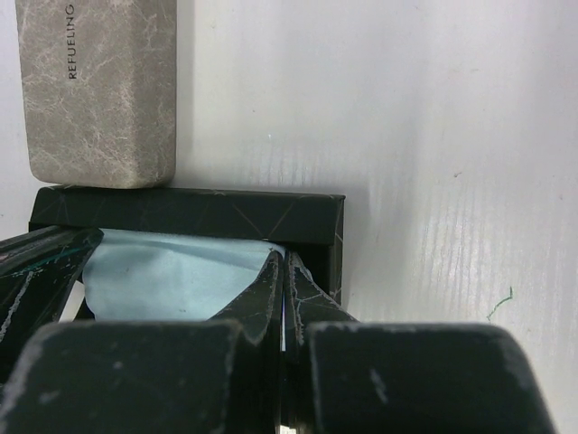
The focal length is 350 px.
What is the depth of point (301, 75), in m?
0.16
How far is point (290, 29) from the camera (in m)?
0.16
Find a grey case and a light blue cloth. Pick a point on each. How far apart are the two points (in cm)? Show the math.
Grey case: pixel (99, 58), depth ~ 15.3 cm
Light blue cloth: pixel (143, 276), depth ~ 19.1 cm
Offset in the image plane ~ 10.2 cm
Depth offset = 19.1 - 15.3 = 3.8 cm
Straight-line distance = sqrt(offset in the image plane**2 + depth offset**2) = sqrt(10.2**2 + 3.8**2) = 10.9 cm
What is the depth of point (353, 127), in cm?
15.8
